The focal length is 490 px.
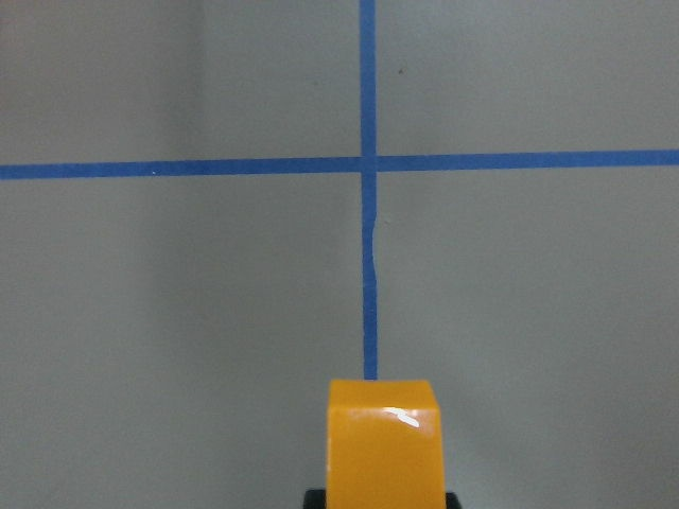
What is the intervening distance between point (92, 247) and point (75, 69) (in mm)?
117

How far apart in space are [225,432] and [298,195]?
172 mm

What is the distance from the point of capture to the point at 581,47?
0.302 meters

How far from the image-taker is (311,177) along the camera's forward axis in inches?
12.57

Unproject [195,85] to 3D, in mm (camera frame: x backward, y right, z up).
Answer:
(-317, -94, 108)

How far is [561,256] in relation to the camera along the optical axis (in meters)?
0.317

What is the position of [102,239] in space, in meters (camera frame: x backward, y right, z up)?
(-0.331, -0.161, 0.009)

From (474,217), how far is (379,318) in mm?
91

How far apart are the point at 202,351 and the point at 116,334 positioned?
0.200ft

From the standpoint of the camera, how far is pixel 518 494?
33.6cm

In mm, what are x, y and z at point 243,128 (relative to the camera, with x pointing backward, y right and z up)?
(-318, -63, 81)

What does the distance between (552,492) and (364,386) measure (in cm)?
26.4

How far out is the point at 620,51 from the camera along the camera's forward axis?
30.1 centimetres

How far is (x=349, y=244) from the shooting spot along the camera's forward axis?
0.323 m

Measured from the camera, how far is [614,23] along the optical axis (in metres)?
0.299

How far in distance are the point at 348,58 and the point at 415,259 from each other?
0.442ft

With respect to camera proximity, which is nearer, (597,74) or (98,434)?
(597,74)

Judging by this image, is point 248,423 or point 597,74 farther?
point 248,423

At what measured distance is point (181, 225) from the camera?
0.327m

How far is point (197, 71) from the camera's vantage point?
31.6cm
